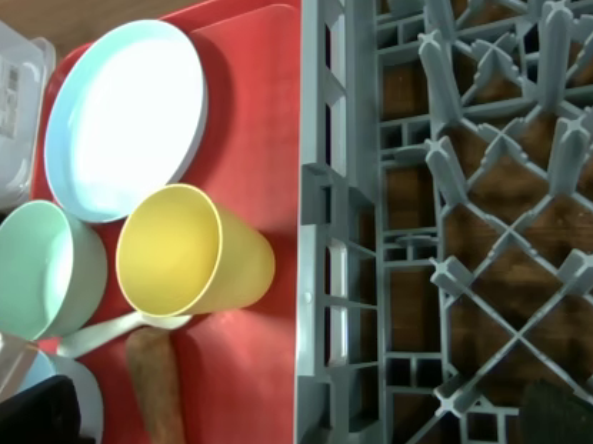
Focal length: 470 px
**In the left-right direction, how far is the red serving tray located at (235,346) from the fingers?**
left: 45 mm

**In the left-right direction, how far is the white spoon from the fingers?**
left: 163 mm

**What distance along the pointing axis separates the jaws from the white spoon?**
roughly 231 mm

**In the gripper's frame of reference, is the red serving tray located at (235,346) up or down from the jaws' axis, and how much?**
down: 137 mm

